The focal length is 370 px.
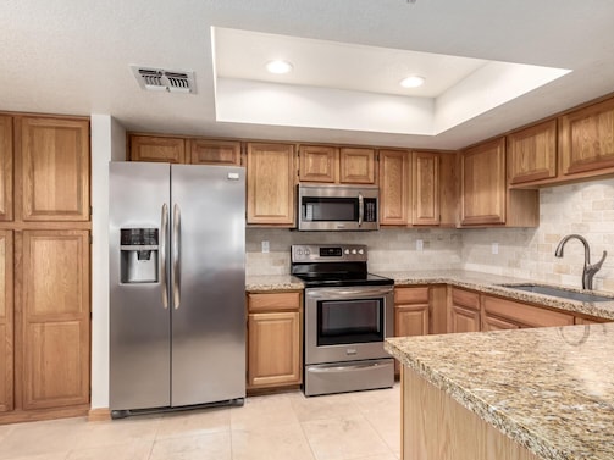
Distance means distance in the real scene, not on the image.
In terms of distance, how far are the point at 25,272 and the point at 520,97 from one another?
344 cm

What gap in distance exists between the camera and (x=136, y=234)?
254 centimetres

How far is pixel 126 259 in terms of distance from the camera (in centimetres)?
257

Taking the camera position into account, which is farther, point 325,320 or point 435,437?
point 325,320

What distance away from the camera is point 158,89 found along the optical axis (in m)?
2.16

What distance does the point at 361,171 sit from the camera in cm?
343

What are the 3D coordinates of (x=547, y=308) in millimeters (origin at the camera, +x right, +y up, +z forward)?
(1463, -476, 2218)

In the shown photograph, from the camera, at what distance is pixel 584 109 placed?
238cm

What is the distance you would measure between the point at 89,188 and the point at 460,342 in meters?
2.60

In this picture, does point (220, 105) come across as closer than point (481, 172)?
Yes

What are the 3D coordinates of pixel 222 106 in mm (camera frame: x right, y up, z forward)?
(-619, 905, 2755)

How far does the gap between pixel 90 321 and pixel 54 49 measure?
5.78 ft

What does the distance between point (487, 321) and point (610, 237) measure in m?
0.99

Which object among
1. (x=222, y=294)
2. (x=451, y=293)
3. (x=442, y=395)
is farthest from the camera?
(x=451, y=293)

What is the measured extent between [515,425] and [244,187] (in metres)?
2.34

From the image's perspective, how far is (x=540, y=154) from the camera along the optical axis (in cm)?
270

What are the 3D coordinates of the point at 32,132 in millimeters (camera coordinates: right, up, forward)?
(-1891, 670, 2584)

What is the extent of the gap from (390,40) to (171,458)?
2476mm

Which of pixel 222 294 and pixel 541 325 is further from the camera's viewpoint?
pixel 222 294

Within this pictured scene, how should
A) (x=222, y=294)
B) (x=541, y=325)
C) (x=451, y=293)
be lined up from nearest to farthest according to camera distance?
1. (x=541, y=325)
2. (x=222, y=294)
3. (x=451, y=293)

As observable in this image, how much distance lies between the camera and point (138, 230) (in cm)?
254

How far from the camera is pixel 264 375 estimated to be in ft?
9.45

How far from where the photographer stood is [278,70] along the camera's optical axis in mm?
2633
